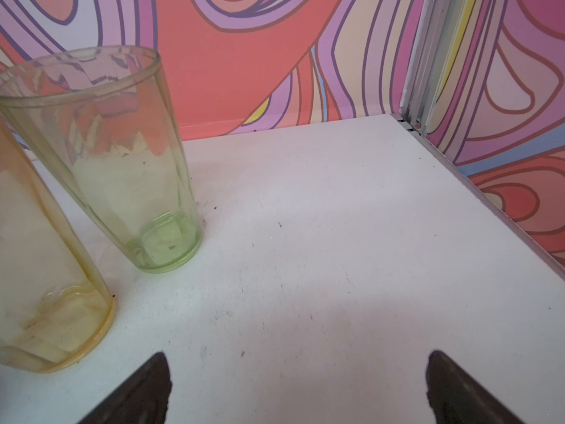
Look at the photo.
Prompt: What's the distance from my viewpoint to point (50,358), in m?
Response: 0.169

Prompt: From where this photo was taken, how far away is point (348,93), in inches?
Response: 16.3

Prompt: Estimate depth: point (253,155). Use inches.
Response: 13.5

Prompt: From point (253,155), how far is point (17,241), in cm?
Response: 24.4

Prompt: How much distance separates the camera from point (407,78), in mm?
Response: 409

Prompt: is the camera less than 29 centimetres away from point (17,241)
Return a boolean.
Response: true

